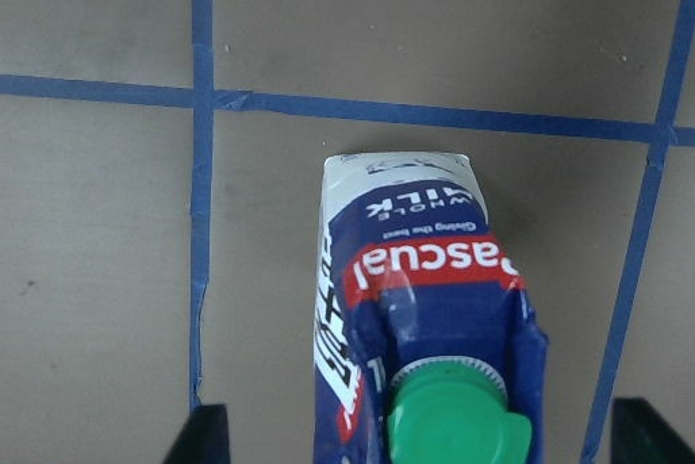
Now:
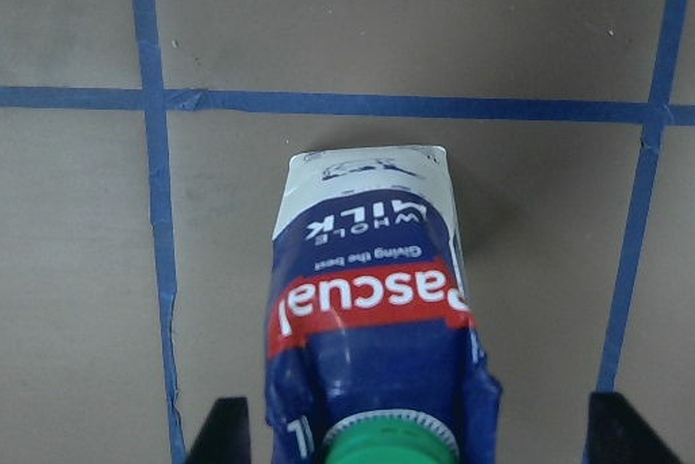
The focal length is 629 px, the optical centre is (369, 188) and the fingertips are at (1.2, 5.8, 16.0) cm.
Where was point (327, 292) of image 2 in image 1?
[397, 256]
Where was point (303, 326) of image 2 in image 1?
[377, 283]
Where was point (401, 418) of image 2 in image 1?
[461, 363]
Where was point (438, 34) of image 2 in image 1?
[468, 52]
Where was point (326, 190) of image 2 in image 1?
[376, 180]
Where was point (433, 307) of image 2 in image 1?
[489, 272]
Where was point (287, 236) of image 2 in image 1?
[344, 217]
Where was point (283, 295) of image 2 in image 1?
[356, 258]
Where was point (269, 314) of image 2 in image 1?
[341, 275]
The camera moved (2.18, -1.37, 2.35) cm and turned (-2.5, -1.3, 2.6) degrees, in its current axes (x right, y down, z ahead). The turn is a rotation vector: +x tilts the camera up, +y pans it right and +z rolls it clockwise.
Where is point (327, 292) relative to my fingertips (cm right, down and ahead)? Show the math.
Match in image 1: (397, 256)
Lens distortion: small
Without the rotation = (397, 256) rotated by (2.5, 1.3, -2.6) degrees = (414, 227)
Parallax in x = 414 - 327 = 87 px
Pixels from centre = 414 - 369 = 45 px
Depth = (focal length × move right - pixels from centre × move ahead) / parallax = (629 × 2.18 - 45 × 2.35) / 87 = (1371.22 - 105.75) / 87 = 1265.47 / 87 = 14.5 cm
Right of the camera = (x - centre x) × depth / focal length = (327 - 369) × 14.5 / 629 = -1.0 cm
Down from the camera = (y - centre y) × depth / focal length = (292 - 188) × 14.5 / 629 = 2.4 cm
From the fingertips = (right, down, depth) - fingertips = (-1.0, 2.4, 14.5) - (1.2, 5.8, 16.0) = (-2.2, -3.4, -1.5) cm
Between the fingers? no
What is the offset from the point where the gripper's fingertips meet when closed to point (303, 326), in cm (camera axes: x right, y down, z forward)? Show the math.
Match in image 1: (377, 283)
Lens distortion: small
Without the rotation = (377, 283) rotated by (2.5, 1.3, -2.6) degrees = (395, 254)
Parallax in x = 395 - 303 = 92 px
Pixels from centre = 395 - 369 = 26 px
Depth = (focal length × move right - pixels from centre × move ahead) / parallax = (629 × 2.18 - 26 × 2.35) / 92 = (1371.22 - 61.1) / 92 = 1310.12 / 92 = 14.2 cm
Right of the camera = (x - centre x) × depth / focal length = (303 - 369) × 14.2 / 629 = -1.5 cm
Down from the camera = (y - centre y) × depth / focal length = (326 - 188) × 14.2 / 629 = 3.1 cm
From the fingertips = (right, down, depth) - fingertips = (-1.5, 3.1, 14.2) - (1.2, 5.8, 16.0) = (-2.7, -2.7, -1.8) cm
Between the fingers? no
